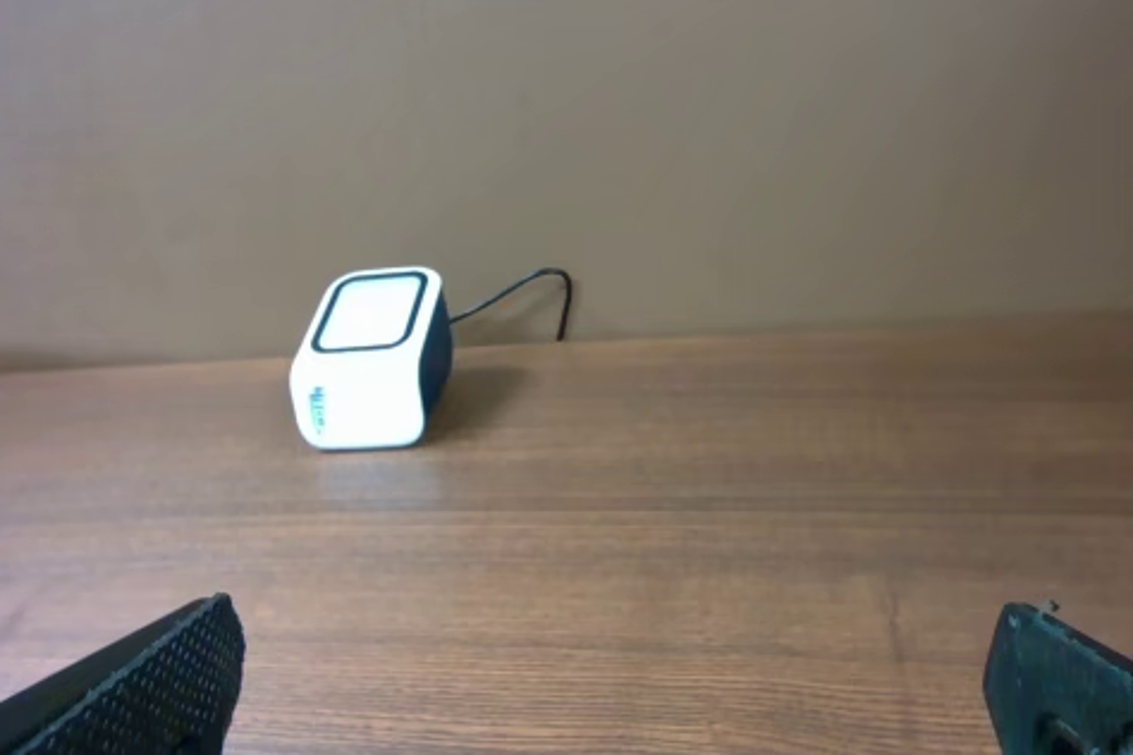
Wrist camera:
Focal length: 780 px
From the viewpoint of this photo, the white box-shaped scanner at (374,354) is 0.502 meters away.
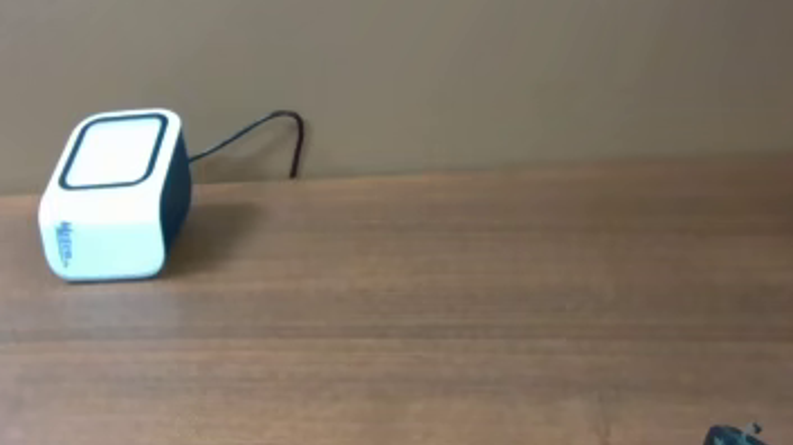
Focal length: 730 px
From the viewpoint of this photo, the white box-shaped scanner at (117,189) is 0.504 meters away.
